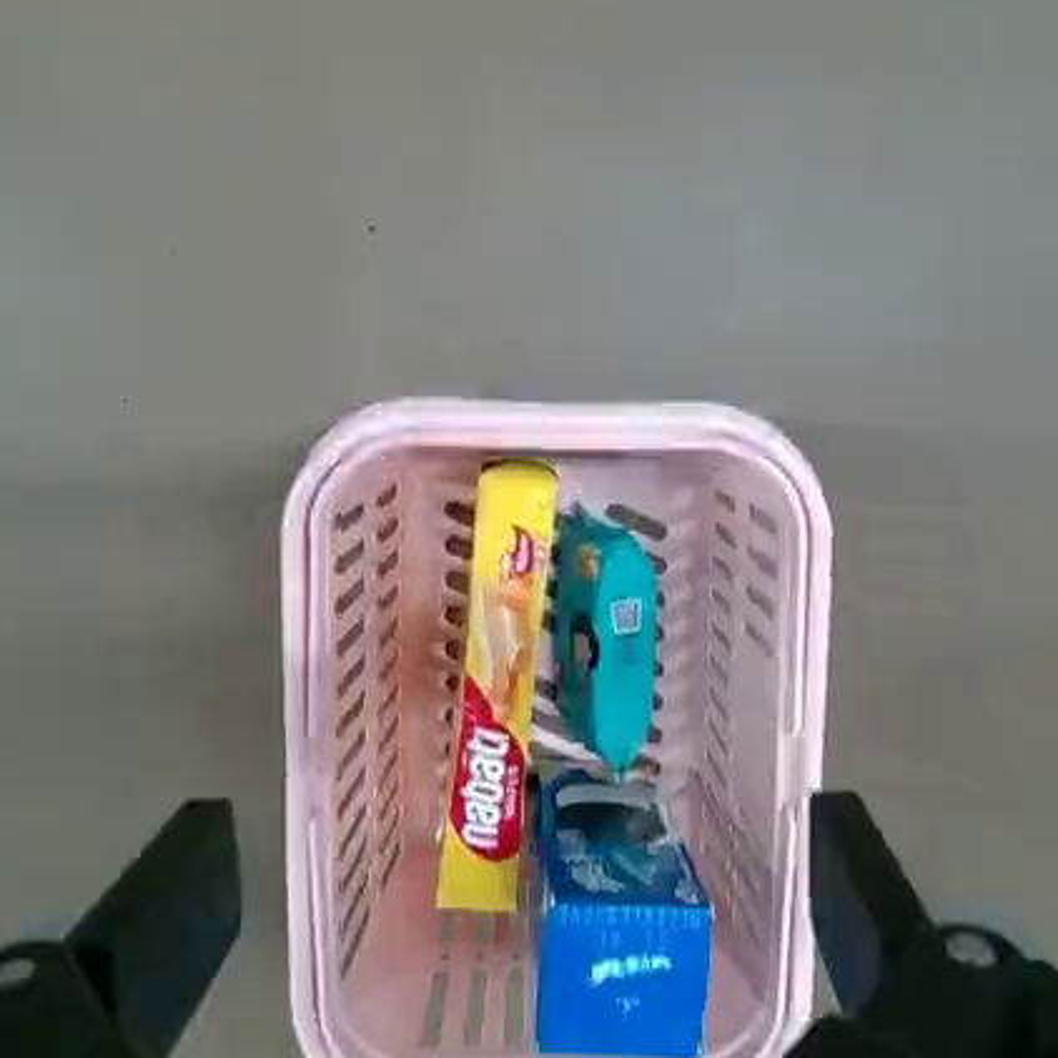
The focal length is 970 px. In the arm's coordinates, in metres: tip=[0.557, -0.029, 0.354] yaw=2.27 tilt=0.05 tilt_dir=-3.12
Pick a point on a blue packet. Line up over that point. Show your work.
Blue packet: at (623, 936)
Where the gripper would land: (548, 546)
Error right in the image ≈ 0.025 m
Error up in the image ≈ -0.127 m
Image right, in the arm's axes = (cos(yaw), sin(yaw)) = (cos(2.27), sin(2.27)) = (-0.644, 0.765)
Image up, in the arm's axes = (-sin(yaw), cos(yaw)) = (-0.765, -0.644)
Move = error right × image right + error up × image up = 0.025 × (-0.644, 0.765) + (-0.127) × (-0.765, -0.644) = (0.081, 0.101) m
New position = tip + move = (0.557, -0.029) + (0.081, 0.101) = (0.638, 0.072) m
Distance to move = √(0.081² + 0.101²) = 0.129 m
Lined up before moving (within 0.02 m)? 0.129 ≥ 0.02, so no
